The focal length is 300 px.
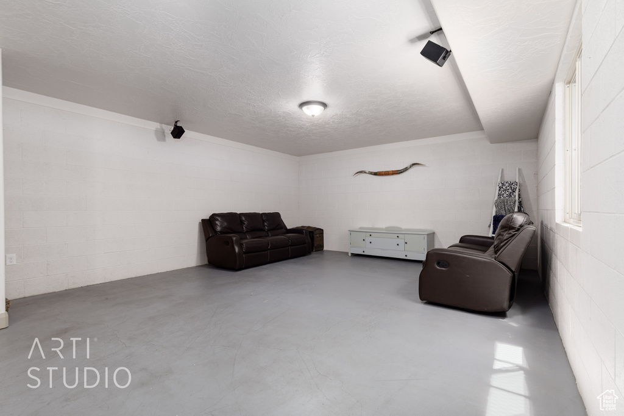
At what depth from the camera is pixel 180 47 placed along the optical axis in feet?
8.43

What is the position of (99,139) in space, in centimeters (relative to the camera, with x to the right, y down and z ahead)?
(-303, -98, 425)

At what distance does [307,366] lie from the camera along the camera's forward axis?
1.95 metres

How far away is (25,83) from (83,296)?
8.24ft

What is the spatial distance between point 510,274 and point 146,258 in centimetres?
489

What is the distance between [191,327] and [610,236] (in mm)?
2778

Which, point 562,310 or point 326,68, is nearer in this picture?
point 562,310

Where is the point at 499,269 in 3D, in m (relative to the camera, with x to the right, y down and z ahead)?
(1.75, 0.57, 2.78)

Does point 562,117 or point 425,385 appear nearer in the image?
point 425,385

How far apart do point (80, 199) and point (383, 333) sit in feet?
13.8

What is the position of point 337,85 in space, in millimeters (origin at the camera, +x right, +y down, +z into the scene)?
(289, -1373, 3336)

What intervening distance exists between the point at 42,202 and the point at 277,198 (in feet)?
14.3

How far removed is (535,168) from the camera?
4.94 m

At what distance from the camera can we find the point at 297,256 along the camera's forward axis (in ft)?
20.3

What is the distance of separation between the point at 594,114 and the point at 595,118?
0.02 meters

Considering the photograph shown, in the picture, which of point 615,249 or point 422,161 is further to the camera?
point 422,161

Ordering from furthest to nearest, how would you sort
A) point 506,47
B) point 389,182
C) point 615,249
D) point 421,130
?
point 389,182, point 421,130, point 506,47, point 615,249

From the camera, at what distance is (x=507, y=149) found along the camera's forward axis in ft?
17.1

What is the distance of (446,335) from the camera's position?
2.40 m

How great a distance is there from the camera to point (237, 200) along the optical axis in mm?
6312

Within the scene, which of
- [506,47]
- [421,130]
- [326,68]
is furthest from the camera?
[421,130]

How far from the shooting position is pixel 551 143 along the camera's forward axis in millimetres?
2928

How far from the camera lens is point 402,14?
2.11 metres
